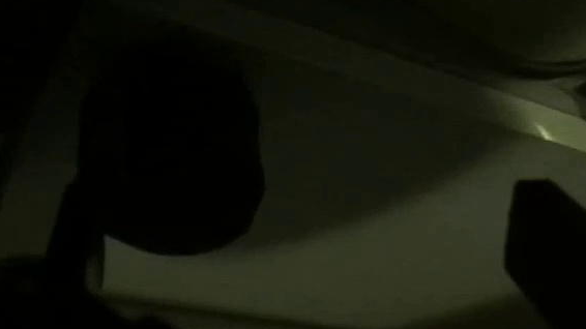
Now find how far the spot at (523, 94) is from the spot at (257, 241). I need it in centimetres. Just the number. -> 18.3
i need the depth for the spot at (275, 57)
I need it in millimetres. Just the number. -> 215
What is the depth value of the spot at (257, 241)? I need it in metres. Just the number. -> 0.410
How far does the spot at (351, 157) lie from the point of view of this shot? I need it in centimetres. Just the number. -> 28.9
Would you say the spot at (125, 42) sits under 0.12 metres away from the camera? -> nope
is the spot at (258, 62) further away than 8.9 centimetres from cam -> yep
